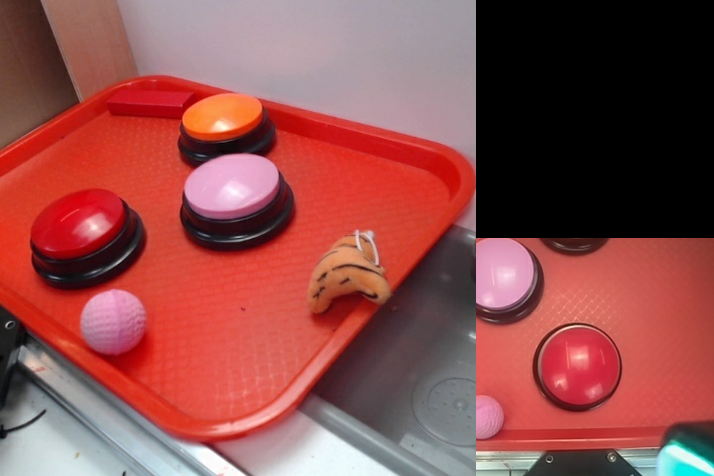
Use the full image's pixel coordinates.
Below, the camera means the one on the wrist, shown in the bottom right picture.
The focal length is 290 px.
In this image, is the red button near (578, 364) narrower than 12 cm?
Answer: yes
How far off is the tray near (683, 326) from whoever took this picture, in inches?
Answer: Close to 11.8 in.
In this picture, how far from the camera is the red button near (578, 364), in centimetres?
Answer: 25.9 cm.
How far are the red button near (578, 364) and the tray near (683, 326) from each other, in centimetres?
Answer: It's about 12.8 cm.
